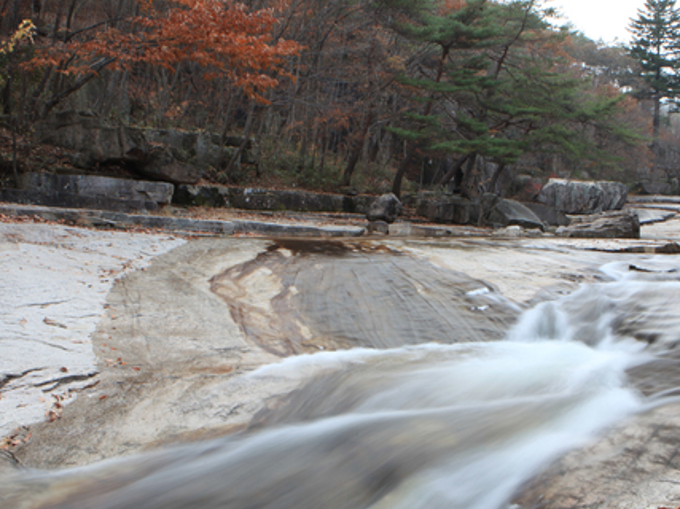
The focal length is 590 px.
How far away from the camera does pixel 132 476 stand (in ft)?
10.4

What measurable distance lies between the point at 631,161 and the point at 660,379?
3635 centimetres

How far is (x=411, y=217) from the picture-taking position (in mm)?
18867

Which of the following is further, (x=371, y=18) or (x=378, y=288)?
(x=371, y=18)

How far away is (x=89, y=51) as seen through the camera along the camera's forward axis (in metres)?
12.1

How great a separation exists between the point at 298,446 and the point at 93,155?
1179 cm

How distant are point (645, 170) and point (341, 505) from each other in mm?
41572

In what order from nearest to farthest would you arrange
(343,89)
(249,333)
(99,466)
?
(99,466) < (249,333) < (343,89)

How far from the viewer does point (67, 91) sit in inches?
538

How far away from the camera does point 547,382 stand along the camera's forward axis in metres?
4.48

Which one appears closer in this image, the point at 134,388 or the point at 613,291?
the point at 134,388

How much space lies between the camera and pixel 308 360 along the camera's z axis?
464 cm

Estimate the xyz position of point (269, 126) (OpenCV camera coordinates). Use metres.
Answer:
(-2.50, -4.65, 21.50)

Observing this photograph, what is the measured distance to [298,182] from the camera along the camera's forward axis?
1852cm

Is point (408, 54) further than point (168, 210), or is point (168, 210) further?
point (408, 54)

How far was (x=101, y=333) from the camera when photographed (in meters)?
4.66

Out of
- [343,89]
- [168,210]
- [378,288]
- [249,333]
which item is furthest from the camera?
[343,89]

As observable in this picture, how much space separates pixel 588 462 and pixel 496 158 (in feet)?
55.8

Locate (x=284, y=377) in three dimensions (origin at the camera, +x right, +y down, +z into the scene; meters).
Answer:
(-0.39, 0.89, 4.27)

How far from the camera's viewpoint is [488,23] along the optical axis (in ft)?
57.8

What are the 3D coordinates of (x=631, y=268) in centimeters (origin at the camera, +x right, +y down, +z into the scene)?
(416, 19, 813)

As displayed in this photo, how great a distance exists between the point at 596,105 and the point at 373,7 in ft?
27.5

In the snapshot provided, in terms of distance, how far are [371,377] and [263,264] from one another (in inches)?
124
